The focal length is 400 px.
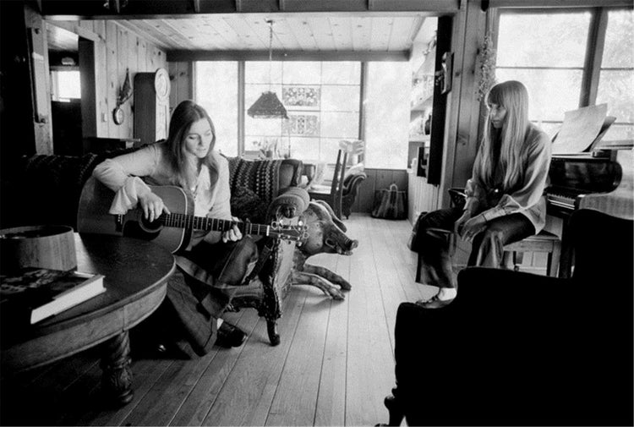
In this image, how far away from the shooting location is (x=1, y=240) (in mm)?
966

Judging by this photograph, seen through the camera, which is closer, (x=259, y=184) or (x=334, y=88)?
(x=259, y=184)

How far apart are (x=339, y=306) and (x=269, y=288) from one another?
2.12 ft

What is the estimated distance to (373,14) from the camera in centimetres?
333

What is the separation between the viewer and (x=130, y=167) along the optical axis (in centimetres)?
184

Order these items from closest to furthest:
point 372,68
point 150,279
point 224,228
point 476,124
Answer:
1. point 150,279
2. point 224,228
3. point 476,124
4. point 372,68

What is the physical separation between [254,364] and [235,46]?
5587mm

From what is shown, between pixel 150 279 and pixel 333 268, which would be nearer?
pixel 150 279

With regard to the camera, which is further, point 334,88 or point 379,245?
point 334,88

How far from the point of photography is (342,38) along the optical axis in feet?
18.4

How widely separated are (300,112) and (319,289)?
443cm

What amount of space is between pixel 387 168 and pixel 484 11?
3.54m

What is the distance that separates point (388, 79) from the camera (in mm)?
6363

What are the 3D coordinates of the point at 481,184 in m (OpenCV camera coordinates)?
(0.93, -0.16, 2.27)

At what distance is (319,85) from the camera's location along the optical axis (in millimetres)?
6531

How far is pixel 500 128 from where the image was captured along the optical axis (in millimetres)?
2123

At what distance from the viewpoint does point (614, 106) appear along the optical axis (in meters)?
3.40

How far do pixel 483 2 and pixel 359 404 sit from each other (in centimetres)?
296

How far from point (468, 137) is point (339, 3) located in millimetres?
1502

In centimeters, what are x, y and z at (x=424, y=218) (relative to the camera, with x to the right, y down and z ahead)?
(65, 3, 241)

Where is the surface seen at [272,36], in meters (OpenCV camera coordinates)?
(-0.62, -2.48, 5.61)

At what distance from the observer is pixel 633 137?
333 centimetres

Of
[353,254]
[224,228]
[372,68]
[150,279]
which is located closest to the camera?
[150,279]
